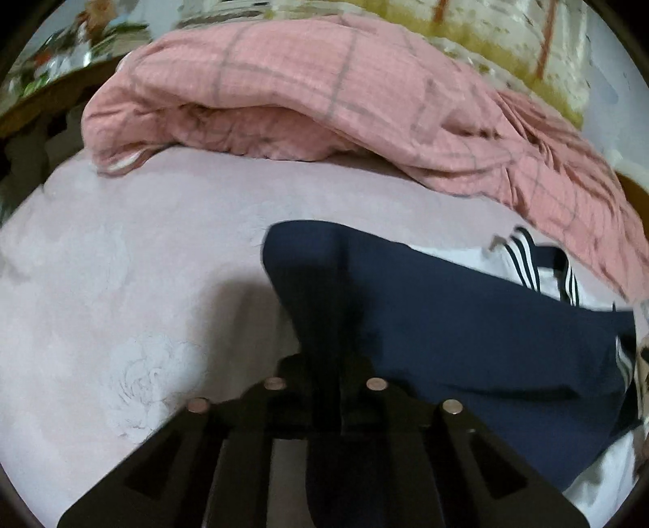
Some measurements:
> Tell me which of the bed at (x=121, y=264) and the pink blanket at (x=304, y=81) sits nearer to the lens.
The bed.
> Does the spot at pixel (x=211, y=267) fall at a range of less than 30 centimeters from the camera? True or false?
True.
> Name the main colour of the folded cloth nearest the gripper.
The folded cloth nearest the gripper is navy blue.
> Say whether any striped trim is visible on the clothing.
Yes, there is striped trim.
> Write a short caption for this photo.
A black gripper reaches over clothing laid on a bed with a crumpled checked cover behind it.
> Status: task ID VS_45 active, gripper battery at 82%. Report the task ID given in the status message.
The task ID is VS_45.
